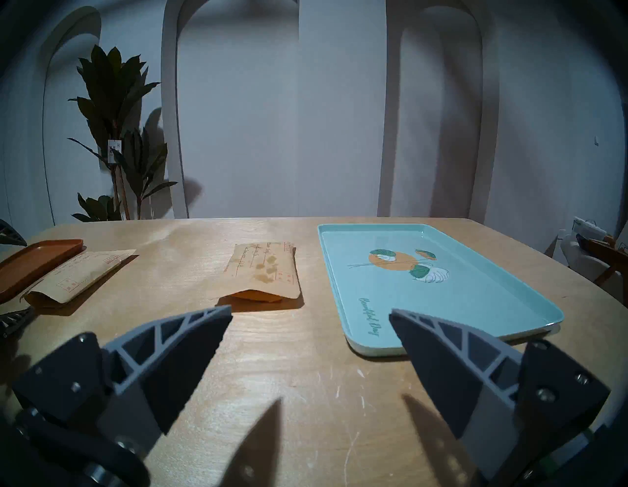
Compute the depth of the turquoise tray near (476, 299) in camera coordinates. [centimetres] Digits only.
25.1
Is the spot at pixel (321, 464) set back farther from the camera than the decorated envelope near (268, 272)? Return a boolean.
false
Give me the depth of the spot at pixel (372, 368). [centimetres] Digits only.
17.2
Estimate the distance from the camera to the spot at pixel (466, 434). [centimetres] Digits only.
5.7
